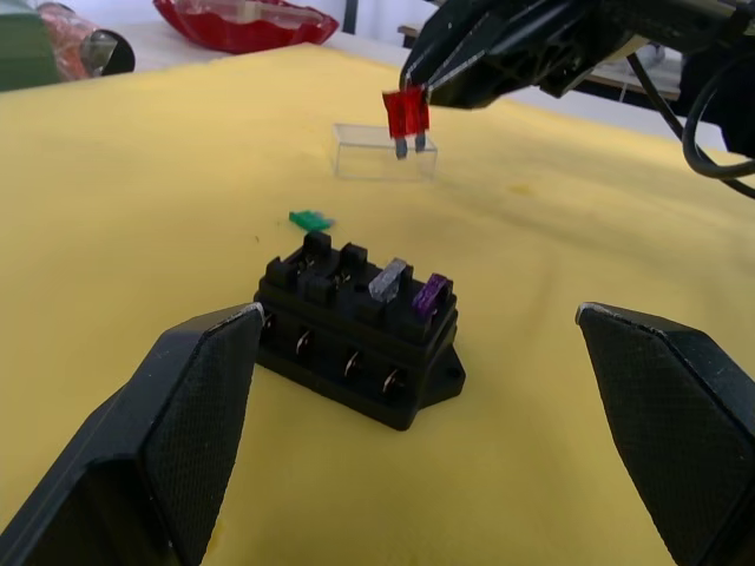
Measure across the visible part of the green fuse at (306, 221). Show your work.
Physical size ≈ 2.2 cm
Edge pixels: (291, 221), (334, 221)
Apparent size = 334 - 291 = 43 px
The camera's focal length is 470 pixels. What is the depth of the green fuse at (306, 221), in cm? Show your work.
Distance from the camera = focal length * physical size / apparent size = 470 * 2.2 / 43 = 24.0 cm
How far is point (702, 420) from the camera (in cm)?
6.5
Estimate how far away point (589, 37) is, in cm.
17.1
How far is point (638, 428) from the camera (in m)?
0.08
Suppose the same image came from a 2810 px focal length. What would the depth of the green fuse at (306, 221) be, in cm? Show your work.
Distance from the camera = focal length * physical size / apparent size = 2810 * 2.2 / 43 = 143.8 cm
